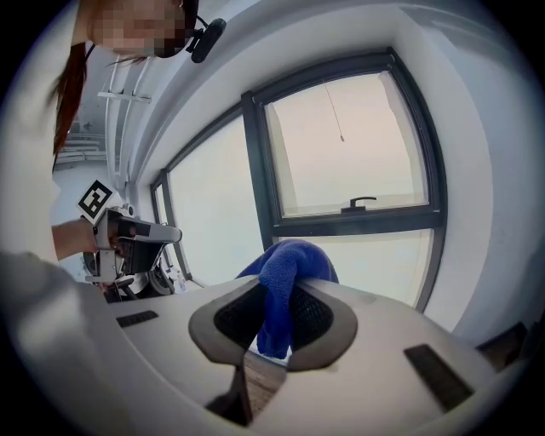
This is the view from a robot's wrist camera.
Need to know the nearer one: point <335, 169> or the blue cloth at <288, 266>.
The blue cloth at <288, 266>.
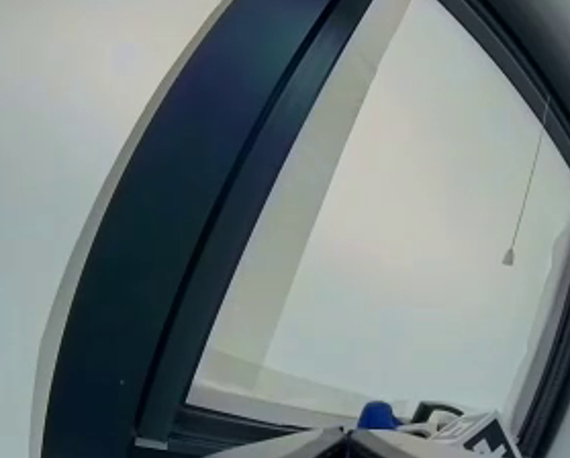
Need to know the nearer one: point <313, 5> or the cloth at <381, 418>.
Point <313, 5>.
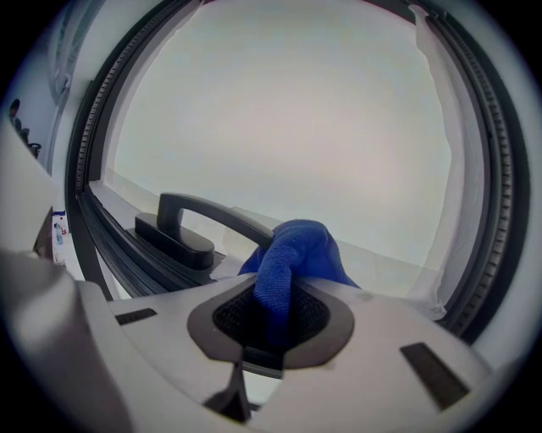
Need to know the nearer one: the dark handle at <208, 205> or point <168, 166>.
The dark handle at <208, 205>.
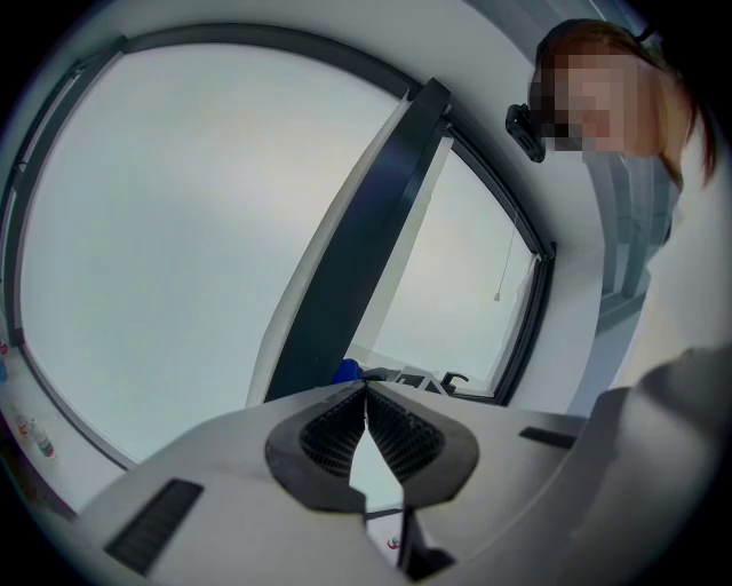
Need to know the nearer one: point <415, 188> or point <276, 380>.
Point <276, 380>.
